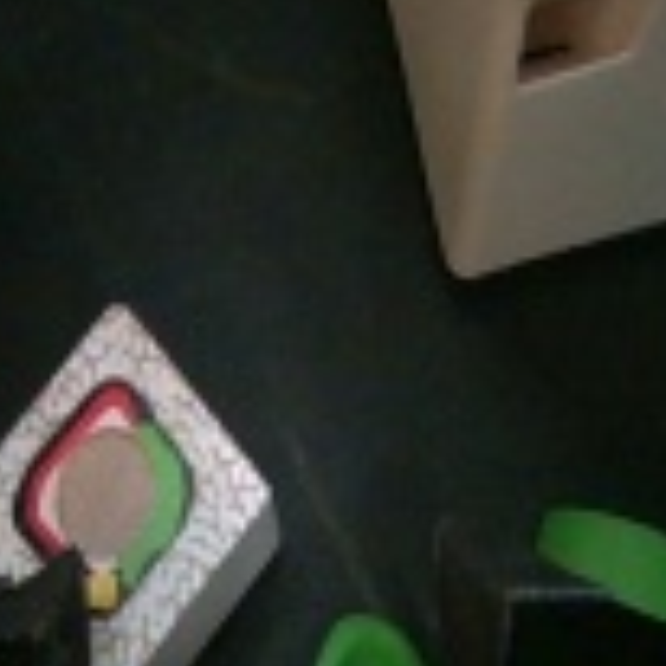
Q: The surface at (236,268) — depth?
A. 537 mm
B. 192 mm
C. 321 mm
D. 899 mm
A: B.
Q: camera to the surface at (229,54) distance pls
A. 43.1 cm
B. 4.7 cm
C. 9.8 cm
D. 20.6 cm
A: D.
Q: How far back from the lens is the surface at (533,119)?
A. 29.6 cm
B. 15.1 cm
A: B.
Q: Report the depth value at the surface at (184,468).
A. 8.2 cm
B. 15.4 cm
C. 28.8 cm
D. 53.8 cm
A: B.
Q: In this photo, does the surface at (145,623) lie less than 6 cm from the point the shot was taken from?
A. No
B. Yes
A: A.
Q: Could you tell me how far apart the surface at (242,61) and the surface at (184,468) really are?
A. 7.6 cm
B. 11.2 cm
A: A.
